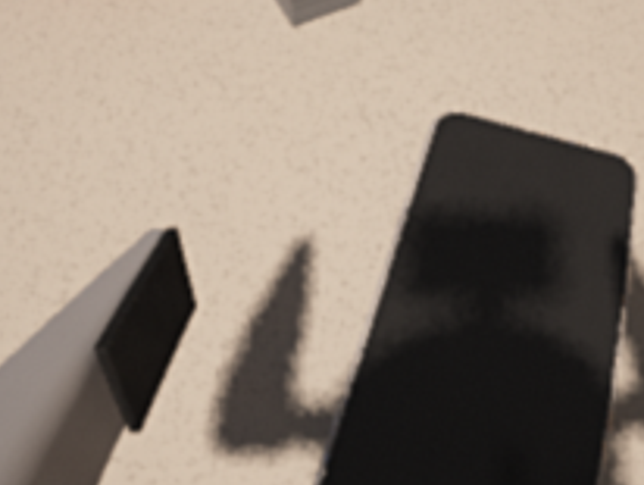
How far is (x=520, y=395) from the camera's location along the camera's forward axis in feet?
0.601

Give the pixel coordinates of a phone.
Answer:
[483,380]

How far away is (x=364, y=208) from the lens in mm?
223

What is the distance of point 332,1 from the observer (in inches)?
10.19

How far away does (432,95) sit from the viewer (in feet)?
0.799
